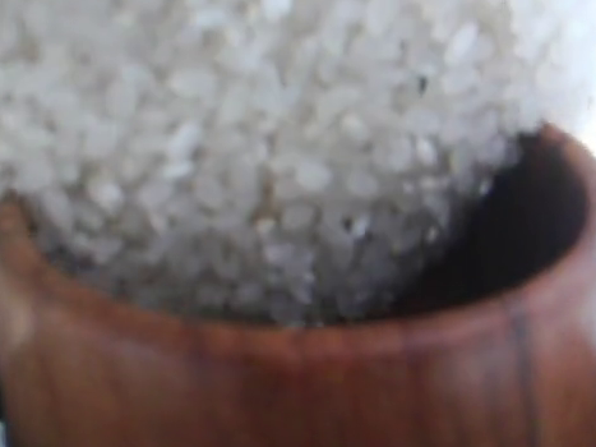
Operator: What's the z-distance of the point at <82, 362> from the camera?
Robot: 6.1 cm or so.
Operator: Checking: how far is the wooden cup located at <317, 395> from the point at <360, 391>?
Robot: About 0.4 cm.
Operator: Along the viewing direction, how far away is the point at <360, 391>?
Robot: 5.8 cm.
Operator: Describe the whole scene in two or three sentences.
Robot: A blurry close-up shows many pale white grains that look like rice, filling the upper part of the view. Below them is a reddish-brown wooden container with a rounded rim, and its dark interior is visible on the right. A few small dark specks are scattered among the grains.
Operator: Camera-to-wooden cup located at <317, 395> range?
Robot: Approximately 5.8 cm.
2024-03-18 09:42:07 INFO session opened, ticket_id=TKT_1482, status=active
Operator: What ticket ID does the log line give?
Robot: TKT_1482
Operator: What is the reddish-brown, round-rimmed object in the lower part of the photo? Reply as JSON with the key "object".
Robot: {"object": "wooden cup"}
